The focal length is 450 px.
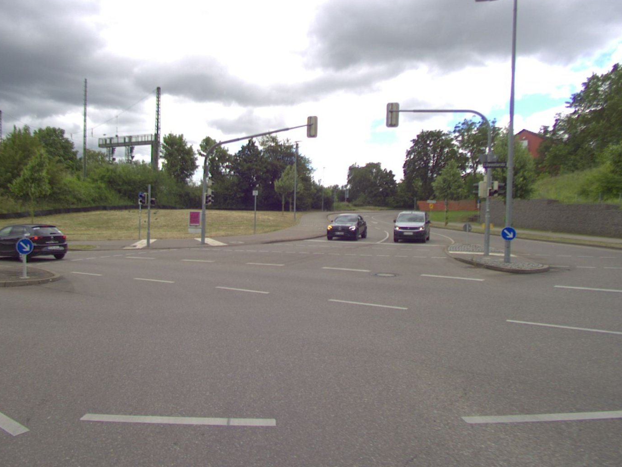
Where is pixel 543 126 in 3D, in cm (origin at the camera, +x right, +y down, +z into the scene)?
(3308, -1507, 6954)

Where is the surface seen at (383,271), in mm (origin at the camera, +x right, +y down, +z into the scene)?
(1983, 1036, 13128)

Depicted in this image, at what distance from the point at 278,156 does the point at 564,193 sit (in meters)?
42.7

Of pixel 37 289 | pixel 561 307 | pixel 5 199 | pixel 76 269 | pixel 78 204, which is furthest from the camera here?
pixel 78 204

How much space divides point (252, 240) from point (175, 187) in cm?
3805

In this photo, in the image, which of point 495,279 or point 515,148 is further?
point 515,148

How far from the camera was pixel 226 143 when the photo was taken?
23.7 m

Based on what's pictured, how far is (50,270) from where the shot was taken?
1432cm

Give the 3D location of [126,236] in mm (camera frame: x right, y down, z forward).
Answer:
(-12327, 189, 28947)

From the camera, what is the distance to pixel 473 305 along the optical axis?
27.1ft

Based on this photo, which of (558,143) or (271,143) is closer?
(558,143)

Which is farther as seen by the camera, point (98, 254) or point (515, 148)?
point (515, 148)

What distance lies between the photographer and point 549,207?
1687 inches

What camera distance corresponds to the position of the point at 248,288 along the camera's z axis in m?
10.2

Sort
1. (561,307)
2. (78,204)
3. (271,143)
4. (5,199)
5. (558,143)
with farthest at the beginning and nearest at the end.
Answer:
(271,143)
(558,143)
(78,204)
(5,199)
(561,307)

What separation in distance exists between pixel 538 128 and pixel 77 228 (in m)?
64.8

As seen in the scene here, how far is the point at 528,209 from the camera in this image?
4665 cm

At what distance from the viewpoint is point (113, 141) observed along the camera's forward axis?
234 ft

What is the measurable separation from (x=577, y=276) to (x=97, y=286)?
481 inches

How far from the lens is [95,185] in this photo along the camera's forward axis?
49.3 m

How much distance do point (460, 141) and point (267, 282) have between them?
68.5 m

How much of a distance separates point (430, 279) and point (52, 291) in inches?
354

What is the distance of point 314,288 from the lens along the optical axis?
10.3 m
